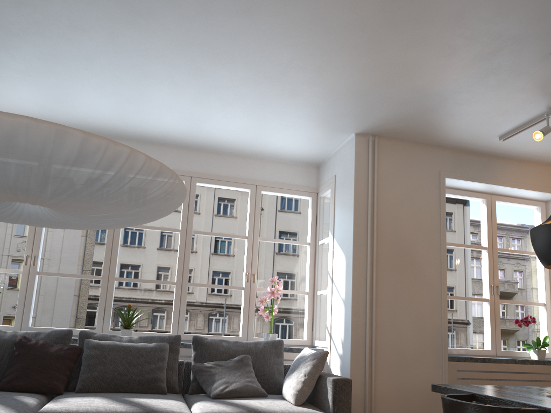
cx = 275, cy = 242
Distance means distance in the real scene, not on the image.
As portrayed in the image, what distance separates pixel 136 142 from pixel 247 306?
200 centimetres

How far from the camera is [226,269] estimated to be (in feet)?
191

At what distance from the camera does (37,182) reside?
1843 millimetres

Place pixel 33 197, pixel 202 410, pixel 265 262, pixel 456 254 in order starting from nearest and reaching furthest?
1. pixel 33 197
2. pixel 202 410
3. pixel 456 254
4. pixel 265 262

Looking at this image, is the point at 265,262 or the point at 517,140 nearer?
the point at 517,140

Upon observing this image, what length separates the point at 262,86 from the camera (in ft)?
11.9

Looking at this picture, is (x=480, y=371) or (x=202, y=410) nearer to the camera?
(x=202, y=410)

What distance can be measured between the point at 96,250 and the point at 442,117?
5922 centimetres

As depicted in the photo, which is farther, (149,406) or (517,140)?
(517,140)

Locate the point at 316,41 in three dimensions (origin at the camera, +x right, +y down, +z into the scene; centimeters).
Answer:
(26, -129, 304)

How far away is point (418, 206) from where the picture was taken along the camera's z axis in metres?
4.46

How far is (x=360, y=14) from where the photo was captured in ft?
9.07

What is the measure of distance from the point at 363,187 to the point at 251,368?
6.17 feet

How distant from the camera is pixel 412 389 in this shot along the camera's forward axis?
4132 millimetres

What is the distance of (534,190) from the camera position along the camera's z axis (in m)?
4.83

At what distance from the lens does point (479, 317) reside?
53.9m

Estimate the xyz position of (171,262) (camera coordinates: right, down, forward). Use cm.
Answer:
(-1274, 245, 5852)

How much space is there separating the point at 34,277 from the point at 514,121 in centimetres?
443

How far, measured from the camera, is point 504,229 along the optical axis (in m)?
56.2

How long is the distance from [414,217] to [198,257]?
2176 inches

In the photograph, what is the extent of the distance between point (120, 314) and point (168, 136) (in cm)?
178

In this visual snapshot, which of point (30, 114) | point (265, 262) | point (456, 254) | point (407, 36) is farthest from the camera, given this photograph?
point (265, 262)

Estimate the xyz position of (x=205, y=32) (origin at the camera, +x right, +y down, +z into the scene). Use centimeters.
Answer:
(-44, -133, 301)
